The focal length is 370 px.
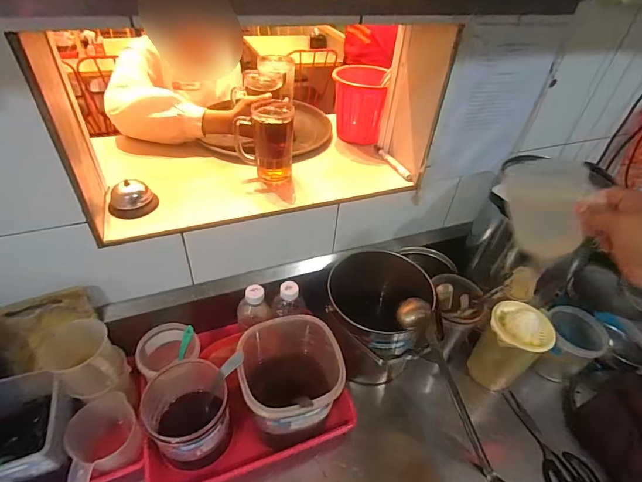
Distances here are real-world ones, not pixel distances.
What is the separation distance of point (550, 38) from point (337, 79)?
0.42 meters

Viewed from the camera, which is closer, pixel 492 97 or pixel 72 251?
pixel 72 251

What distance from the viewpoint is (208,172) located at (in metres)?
0.85

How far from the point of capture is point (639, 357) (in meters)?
0.80

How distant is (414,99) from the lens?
73.3cm

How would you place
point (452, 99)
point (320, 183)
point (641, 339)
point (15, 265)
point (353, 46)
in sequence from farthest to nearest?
point (353, 46), point (641, 339), point (320, 183), point (452, 99), point (15, 265)

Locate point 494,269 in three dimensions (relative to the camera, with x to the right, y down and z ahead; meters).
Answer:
(0.363, 0.059, 0.774)

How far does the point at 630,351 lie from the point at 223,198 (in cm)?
97.2

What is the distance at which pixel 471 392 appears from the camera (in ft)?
2.78

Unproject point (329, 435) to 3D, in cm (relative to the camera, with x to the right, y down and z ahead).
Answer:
(1.4, 33.1, 62.8)

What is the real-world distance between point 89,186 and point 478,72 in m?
0.68

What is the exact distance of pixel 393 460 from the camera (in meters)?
0.91

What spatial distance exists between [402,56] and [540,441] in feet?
2.60

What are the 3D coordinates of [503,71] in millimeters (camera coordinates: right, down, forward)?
(338, -313, 685)

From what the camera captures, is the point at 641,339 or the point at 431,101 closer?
the point at 431,101

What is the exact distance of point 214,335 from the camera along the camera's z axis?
764mm

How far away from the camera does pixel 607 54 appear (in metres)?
0.76

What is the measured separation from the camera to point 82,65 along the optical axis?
233.2 centimetres

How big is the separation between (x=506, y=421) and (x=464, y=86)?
669mm

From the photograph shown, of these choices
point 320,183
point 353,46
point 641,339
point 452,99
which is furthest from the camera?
point 353,46

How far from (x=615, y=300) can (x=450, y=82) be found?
0.58m

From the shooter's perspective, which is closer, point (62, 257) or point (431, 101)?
point (62, 257)

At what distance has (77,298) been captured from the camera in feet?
1.98
